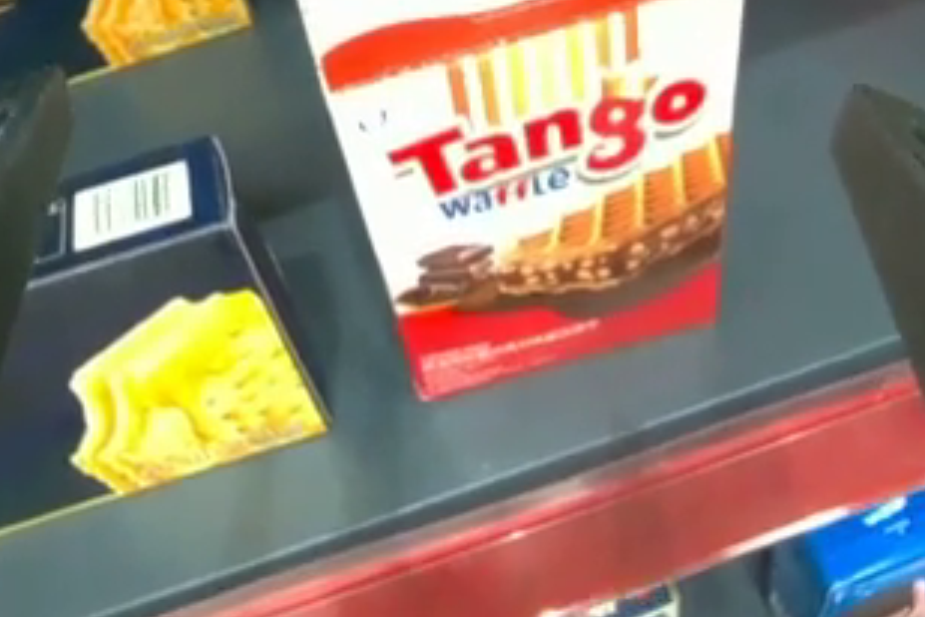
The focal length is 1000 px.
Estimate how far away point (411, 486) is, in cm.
30.1
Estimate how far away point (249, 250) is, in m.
0.255
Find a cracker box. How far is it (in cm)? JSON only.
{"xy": [525, 37], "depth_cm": 22.0}
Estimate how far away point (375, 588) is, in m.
0.289
